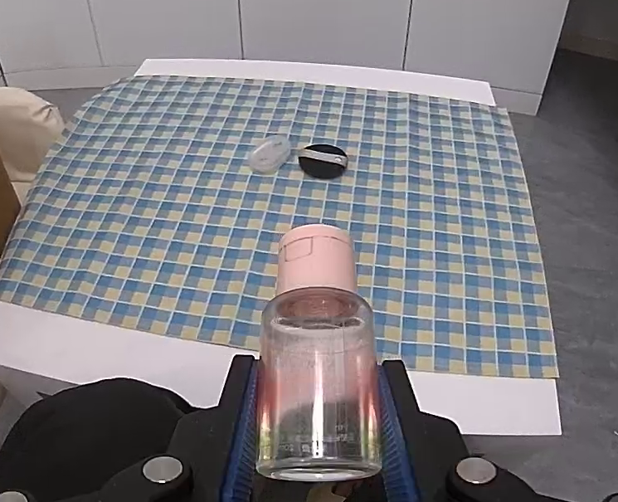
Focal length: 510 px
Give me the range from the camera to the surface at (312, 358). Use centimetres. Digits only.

11.2

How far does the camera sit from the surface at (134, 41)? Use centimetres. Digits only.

140.8

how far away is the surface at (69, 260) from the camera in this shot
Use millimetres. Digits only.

494

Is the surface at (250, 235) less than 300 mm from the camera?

no

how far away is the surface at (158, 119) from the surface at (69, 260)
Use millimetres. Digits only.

247

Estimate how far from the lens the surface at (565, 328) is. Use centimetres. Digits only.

97.1

